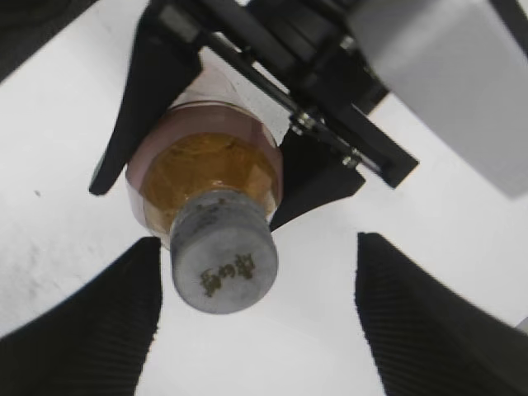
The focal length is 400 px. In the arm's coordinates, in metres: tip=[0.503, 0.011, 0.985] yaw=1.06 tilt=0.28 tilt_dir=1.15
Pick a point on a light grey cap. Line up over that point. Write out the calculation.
Light grey cap: at (223, 247)
Going straight down, the gripper lands at: (262, 267)
Offset right in the image ≈ -0.013 m
Offset up in the image ≈ 0.012 m
Image right, in the arm's axes = (cos(yaw), sin(yaw)) = (cos(1.06), sin(1.06)) = (0.489, 0.872)
Image up, in the arm's axes = (-sin(yaw), cos(yaw)) = (-0.872, 0.489)
Move = offset right × image right + offset up × image up = -0.013 × (0.489, 0.872) + 0.012 × (-0.872, 0.489) = (-0.017, -0.005) m
Target = tip + move = (0.503, 0.011) + (-0.017, -0.005) = (0.486, 0.006) m
Distance to move = √((-0.017)² + (-0.005)²) = 0.018 m
Lined up to begin with (within 0.02 m)? 0.018 < 0.02, so yes
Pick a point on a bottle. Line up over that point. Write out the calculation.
Bottle: at (204, 173)
Going straight down, the gripper lands at: (262, 267)
Offset right in the image ≈ -0.011 m
Offset up in the image ≈ 0.020 m
Image right, in the arm's axes = (cos(yaw), sin(yaw)) = (cos(1.06), sin(1.06)) = (0.489, 0.872)
Image up, in the arm's axes = (-sin(yaw), cos(yaw)) = (-0.872, 0.489)
Move = offset right × image right + offset up × image up = -0.011 × (0.489, 0.872) + 0.020 × (-0.872, 0.489) = (-0.023, 0.000) m
Target = tip + move = (0.503, 0.011) + (-0.023, 0.000) = (0.480, 0.011) m
Distance to move = √((-0.023)² + 0.000²) = 0.023 m
Lined up to begin with (within 0.02 m)? 0.023 ≥ 0.02, so no
